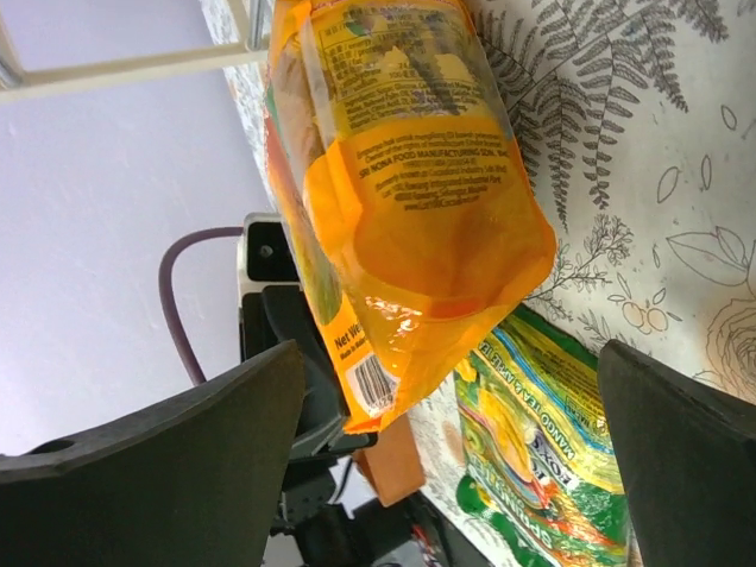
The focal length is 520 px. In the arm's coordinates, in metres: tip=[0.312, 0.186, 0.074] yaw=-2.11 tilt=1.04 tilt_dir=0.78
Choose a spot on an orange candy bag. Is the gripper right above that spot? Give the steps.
Orange candy bag: pixel (408, 193)
Going straight down, the gripper lands at: (450, 350)
Offset right in the picture: about -0.024 m
Offset up in the picture: about 0.039 m
Picture right, in the arm's axes = (cos(yaw), sin(yaw)) = (cos(-2.11), sin(-2.11)) = (-0.513, -0.858)
Picture up, in the arm's axes = (-sin(yaw), cos(yaw)) = (0.858, -0.513)
Move = offset right * picture right + offset up * picture up = -0.024 * (-0.513, -0.858) + 0.039 * (0.858, -0.513) = (0.046, 0.001) m
New position = tip + move = (0.312, 0.186) + (0.046, 0.001) = (0.358, 0.187) m
Length of the move = sqrt(0.046^2 + 0.001^2) = 0.046 m
Lined up (within 0.02 m)? 0.046 >= 0.02, so no
